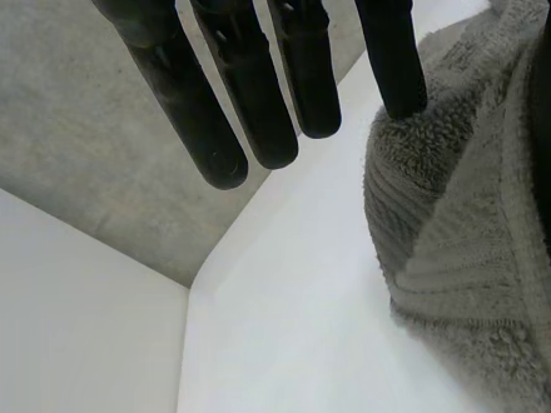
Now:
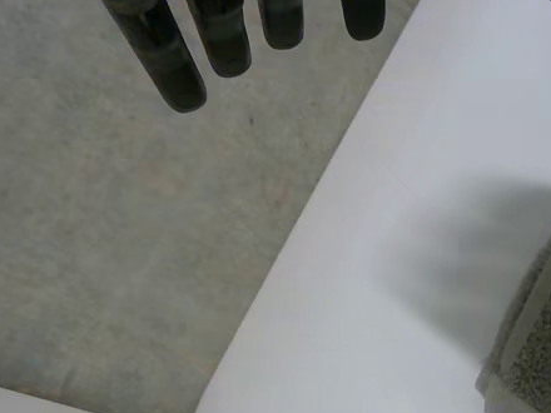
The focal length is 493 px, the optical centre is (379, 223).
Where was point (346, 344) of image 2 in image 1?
[319, 210]
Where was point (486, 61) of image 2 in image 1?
[470, 6]
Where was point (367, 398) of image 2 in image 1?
[324, 241]
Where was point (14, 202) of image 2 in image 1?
[78, 67]
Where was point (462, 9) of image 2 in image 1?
out of view
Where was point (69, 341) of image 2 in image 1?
[107, 190]
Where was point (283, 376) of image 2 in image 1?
[271, 236]
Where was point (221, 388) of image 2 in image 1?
[222, 250]
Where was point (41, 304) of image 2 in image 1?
[89, 156]
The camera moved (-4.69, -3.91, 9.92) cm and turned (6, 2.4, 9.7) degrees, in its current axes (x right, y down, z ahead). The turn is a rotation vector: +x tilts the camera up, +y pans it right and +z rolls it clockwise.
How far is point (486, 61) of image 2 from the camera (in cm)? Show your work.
In image 1: (470, 6)
Lens distortion: small
Corrected for the turn = (470, 6) rotated by (-6, -2.4, -9.7) degrees = (414, 56)
Parallax in x = 414 − 486 = -72 px
Pixels from centre = 414 − 379 = 35 px
Depth = (focal length × move right − pixels from centre × move ahead) ÷ parallax = (493 × (-4.69) − 35 × 9.92) ÷ (-72) = (-2312.17 − 347.2) ÷ (-72) = -2659.37 ÷ (-72) = 36.9 cm
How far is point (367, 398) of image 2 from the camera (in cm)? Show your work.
In image 1: (324, 241)
Lens distortion: small
Corrected for the turn = (324, 241) rotated by (-6, -2.4, -9.7) degrees = (311, 304)
Parallax in y = 304 − 398 = -94 px
Pixels from centre = 304 − 223 = 81 px
Depth = (focal length × move down − pixels from centre × move ahead) ÷ parallax = (493 × (-3.91) − 81 × 9.92) ÷ (-94) = (-1927.63 − 803.52) ÷ (-94) = -2731.15 ÷ (-94) = 29.1 cm
